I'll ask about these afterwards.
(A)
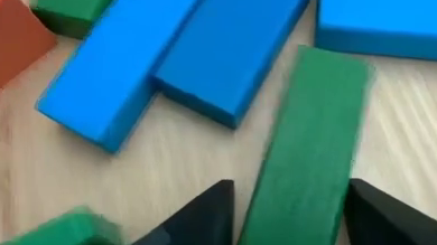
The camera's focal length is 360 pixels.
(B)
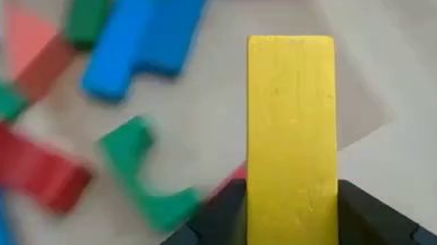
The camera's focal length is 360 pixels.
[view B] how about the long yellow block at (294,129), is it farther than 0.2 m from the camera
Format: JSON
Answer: {"value": false}
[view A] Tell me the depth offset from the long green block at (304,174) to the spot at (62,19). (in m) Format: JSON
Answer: {"value_m": 0.032}
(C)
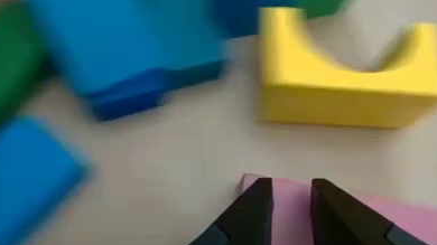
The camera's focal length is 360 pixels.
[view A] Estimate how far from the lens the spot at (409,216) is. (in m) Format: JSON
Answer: {"value_m": 0.075}
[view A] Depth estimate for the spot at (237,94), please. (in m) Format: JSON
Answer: {"value_m": 0.112}
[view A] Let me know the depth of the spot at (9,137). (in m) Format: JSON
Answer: {"value_m": 0.130}
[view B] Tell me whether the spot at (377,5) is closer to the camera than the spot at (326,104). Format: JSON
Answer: {"value": false}
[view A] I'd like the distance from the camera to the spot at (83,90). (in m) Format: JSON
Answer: {"value_m": 0.119}
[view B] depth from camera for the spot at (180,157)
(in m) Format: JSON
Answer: {"value_m": 0.236}
